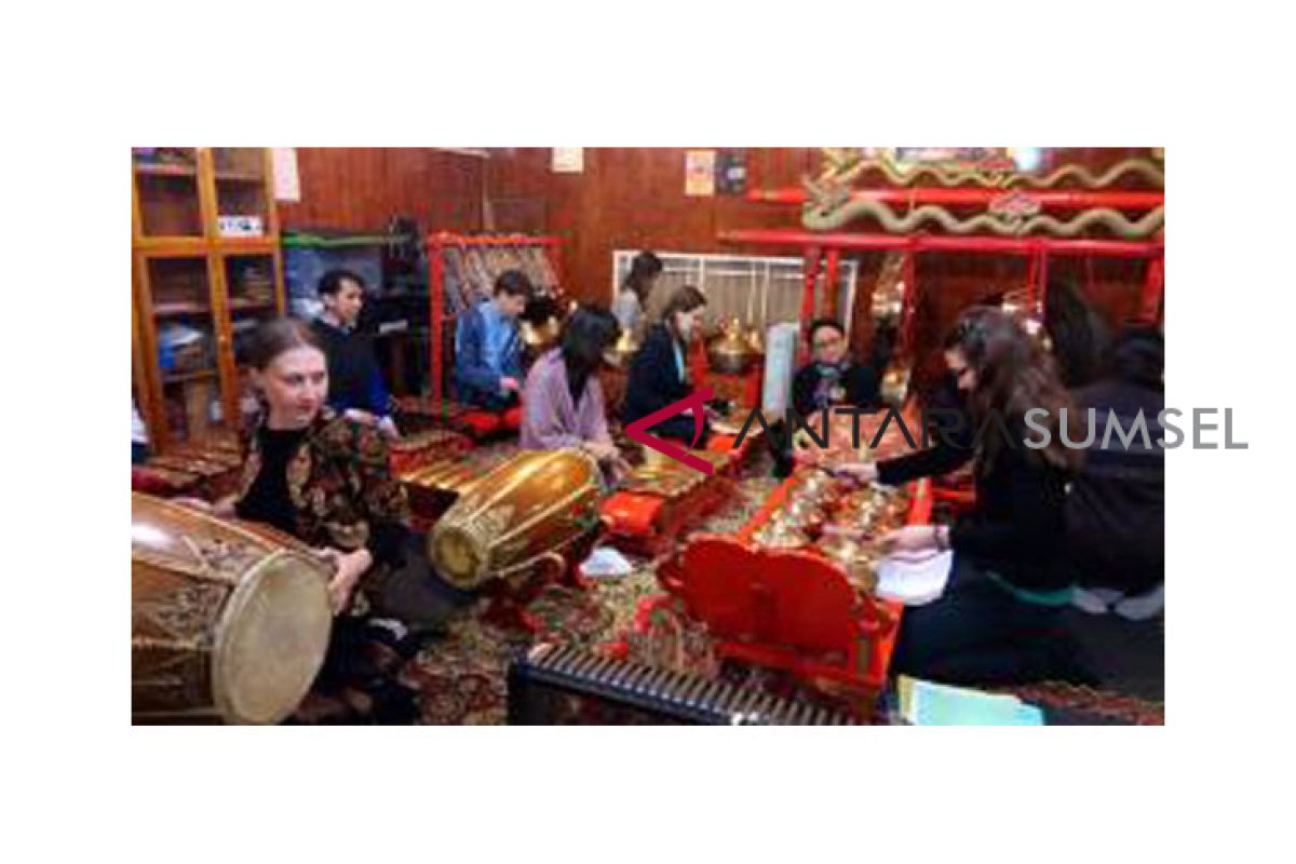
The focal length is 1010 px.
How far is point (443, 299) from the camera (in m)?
3.41
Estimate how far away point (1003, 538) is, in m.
2.55
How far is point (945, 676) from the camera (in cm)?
259.4
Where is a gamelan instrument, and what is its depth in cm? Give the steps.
Pixel: (640, 696)
Endpoints: (508, 680), (853, 719)
Size in the image = sqrt((853 - 508)^2 + (719 - 680)^2) = 347 px
Real size ≈ 76.3 cm
Distance from the camera = focal length * real size / size in the image = 1010 * 76.3 / 347 = 222.1 cm
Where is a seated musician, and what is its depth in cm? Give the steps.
Pixel: (319, 482)
Endpoints: (274, 322), (370, 702)
Size in the image = sqrt((370 - 274)^2 + (702 - 322)^2) = 392 px
Real size ≈ 91.7 cm
Distance from the camera = focal length * real size / size in the image = 1010 * 91.7 / 392 = 236.3 cm
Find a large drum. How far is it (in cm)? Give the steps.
Pixel: (221, 618)
Endpoints: (160, 499), (271, 721)
Size in the image = sqrt((271 - 160)^2 + (721 - 499)^2) = 248 px
Real size ≈ 50.6 cm
Distance from the camera = focal length * real size / size in the image = 1010 * 50.6 / 248 = 206.1 cm
